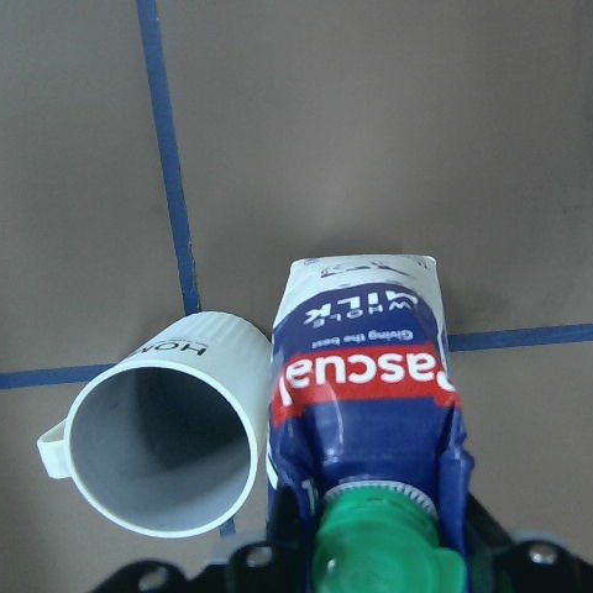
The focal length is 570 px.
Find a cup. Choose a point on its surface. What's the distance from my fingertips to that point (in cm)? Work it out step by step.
Where the fingertips would meet: pixel (369, 503), depth ≈ 16.0 cm
Cup: pixel (158, 441), depth ≈ 30.9 cm
Forward = object depth − fingertip depth = 30.9 − 16.0 = 14.9 cm
Right of the fingertips ≈ -10.2 cm
Down from the fingertips ≈ 2.0 cm
Straight-line distance = √(forward² + right² + down²) = √(14.9² + (-10.2)² + 2.0²) = 18.2 cm
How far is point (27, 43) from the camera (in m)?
0.302
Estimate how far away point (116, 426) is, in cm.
27.9
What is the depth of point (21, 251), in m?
0.328
